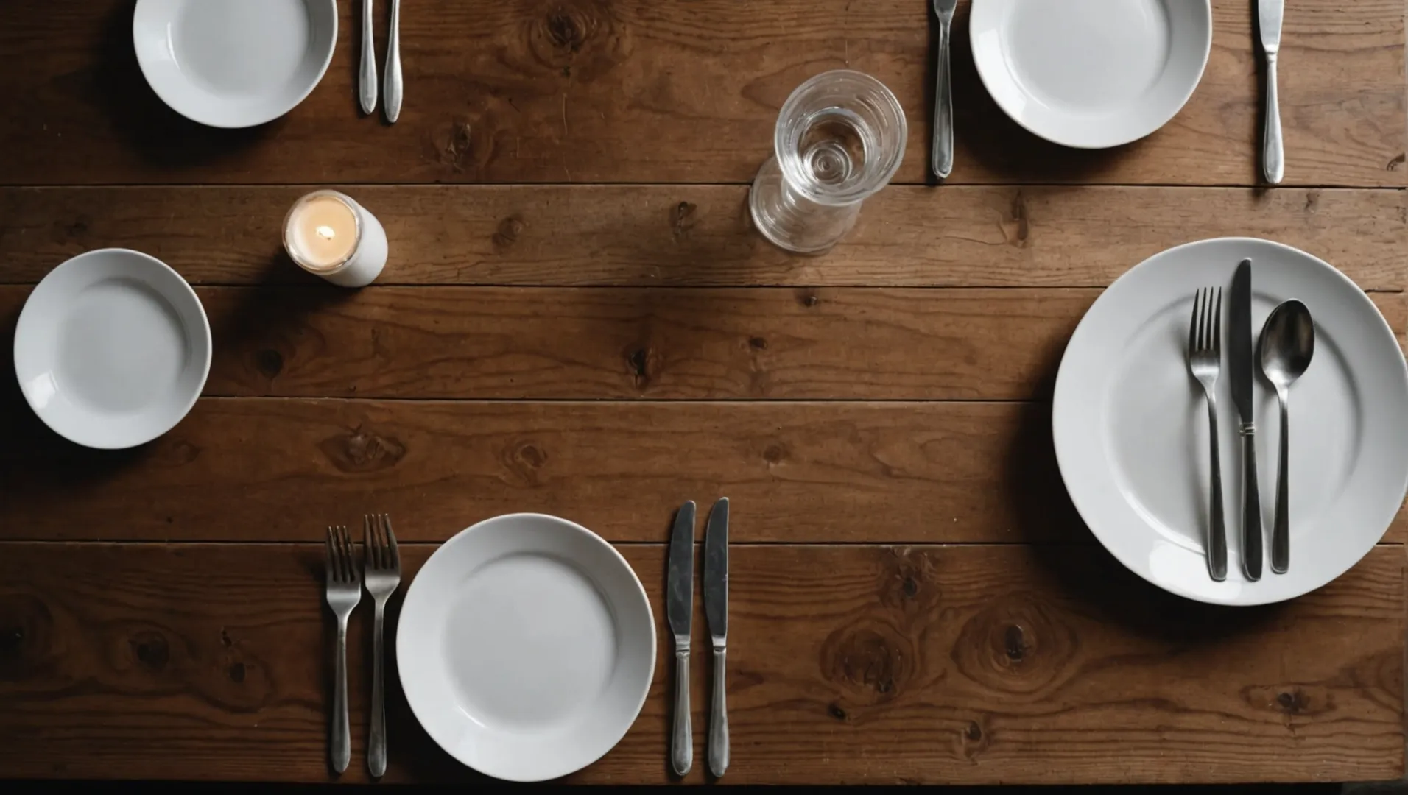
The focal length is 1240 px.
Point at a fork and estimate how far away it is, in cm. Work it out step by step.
Pixel: (1208, 380)
Edges: (1205, 287), (1219, 580)
Span in pixels = sqrt((1219 - 1205)^2 + (580 - 287)^2) = 293 px
Physical span: about 21.0 cm
Distance = focal length * physical span / span in pixels = 1240 * 21.0 / 293 = 88.9 cm
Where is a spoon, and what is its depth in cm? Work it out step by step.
Pixel: (1281, 375)
Edges: (1279, 572), (1287, 302)
Span in pixels = sqrt((1287 - 1279)^2 + (572 - 302)^2) = 270 px
Physical span: about 19.0 cm
Distance = focal length * physical span / span in pixels = 1240 * 19.0 / 270 = 87.3 cm
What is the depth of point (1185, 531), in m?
0.887
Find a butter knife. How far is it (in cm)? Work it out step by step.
Pixel: (1245, 408)
Edges: (1239, 265), (1253, 577)
Span in pixels = sqrt((1253 - 1239)^2 + (577 - 265)^2) = 312 px
Physical span: about 22.2 cm
Distance = focal length * physical span / span in pixels = 1240 * 22.2 / 312 = 88.2 cm
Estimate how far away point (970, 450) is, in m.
0.916
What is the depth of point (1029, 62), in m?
0.924
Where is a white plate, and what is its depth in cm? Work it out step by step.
Pixel: (526, 646)
Edges: (520, 514), (531, 779)
Span in pixels = sqrt((531 - 520)^2 + (779 - 514)^2) = 265 px
Physical span: about 19.1 cm
Distance = focal length * physical span / span in pixels = 1240 * 19.1 / 265 = 89.4 cm
